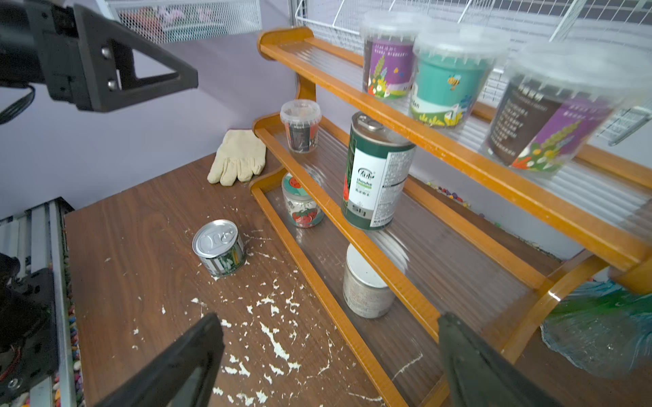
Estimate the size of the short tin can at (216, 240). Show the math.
True span ≈ 9.4 cm
Edge pixels: (205, 224), (236, 269)
Apparent span = sqrt((236 - 205)^2 + (269 - 224)^2) = 55 px
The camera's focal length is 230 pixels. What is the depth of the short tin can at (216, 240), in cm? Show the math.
Distance from the camera = focal length * true span / apparent span = 230 * 9.4 / 55 = 39.3 cm
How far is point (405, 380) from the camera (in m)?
0.32
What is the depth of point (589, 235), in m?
0.13
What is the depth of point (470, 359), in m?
0.07
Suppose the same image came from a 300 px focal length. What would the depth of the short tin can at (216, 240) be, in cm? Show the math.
Distance from the camera = focal length * true span / apparent span = 300 * 9.4 / 55 = 51.3 cm
